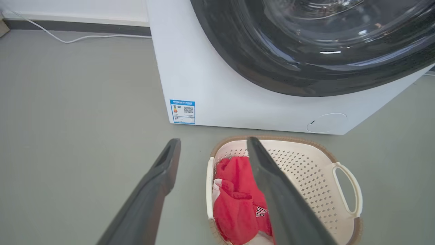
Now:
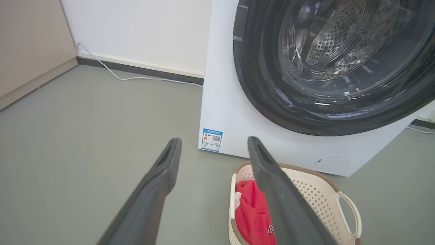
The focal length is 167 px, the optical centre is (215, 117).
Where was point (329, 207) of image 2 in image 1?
[323, 179]
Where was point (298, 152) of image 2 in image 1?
[288, 116]
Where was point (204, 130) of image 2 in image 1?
[171, 101]
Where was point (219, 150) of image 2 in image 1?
[195, 122]
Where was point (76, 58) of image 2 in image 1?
[3, 21]
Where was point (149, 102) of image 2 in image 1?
[104, 68]
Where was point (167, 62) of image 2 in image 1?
[120, 11]
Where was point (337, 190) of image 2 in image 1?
[334, 161]
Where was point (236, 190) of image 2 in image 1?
[215, 176]
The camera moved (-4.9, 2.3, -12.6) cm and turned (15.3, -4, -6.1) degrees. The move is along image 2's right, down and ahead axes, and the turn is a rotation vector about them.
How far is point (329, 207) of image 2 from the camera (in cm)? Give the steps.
Same point in image 1: (323, 179)
Lens distortion: small
Corrected for the turn = (323, 179) rotated by (-15.3, 4, 6.1) degrees = (349, 258)
Disparity in y = 258 − 207 = 51 px
Pixels from centre = 258 − 117 = 141 px
Depth = (focal length × move down − pixels from centre × move ahead) ÷ disparity = (167 × 2.3 − 141 × (-12.6)) ÷ 51 = (384.1 − (-1776.6)) ÷ 51 = 2160.7 ÷ 51 = 42.4 cm
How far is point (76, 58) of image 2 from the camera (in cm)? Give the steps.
Same point in image 1: (3, 21)
Lens distortion: too large to triangulate
Depth ≈ 105.1 cm
